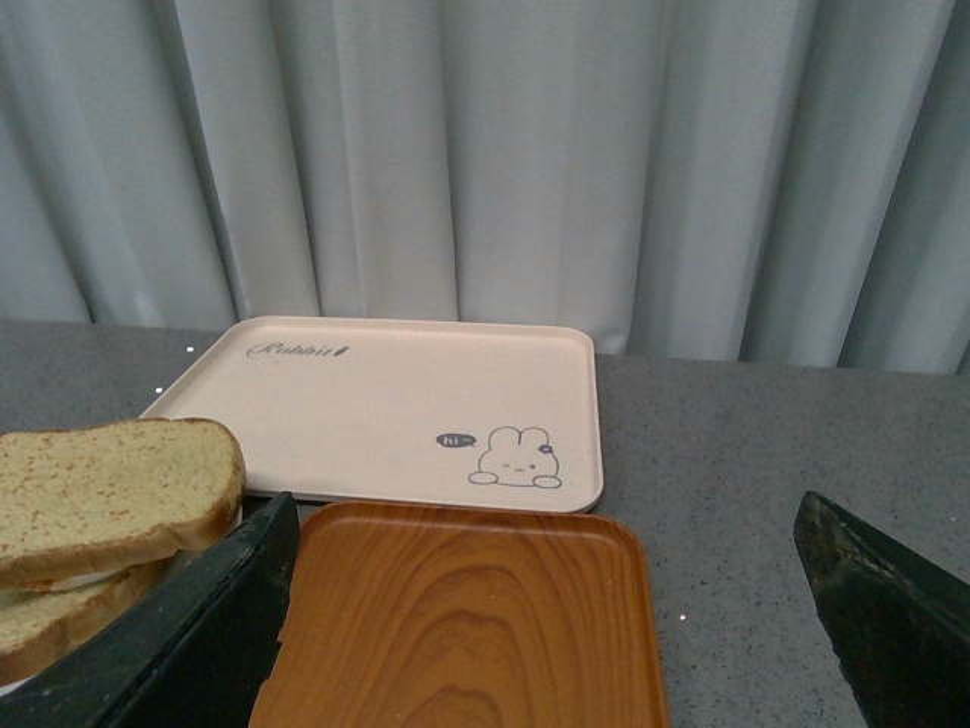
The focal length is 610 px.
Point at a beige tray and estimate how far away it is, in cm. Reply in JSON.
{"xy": [396, 401], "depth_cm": 54.2}
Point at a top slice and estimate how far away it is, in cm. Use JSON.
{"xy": [114, 492], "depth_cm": 33.1}
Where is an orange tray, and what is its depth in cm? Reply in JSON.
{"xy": [463, 622], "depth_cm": 34.5}
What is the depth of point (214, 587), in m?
0.075
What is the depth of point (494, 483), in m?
0.450
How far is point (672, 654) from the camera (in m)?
0.329
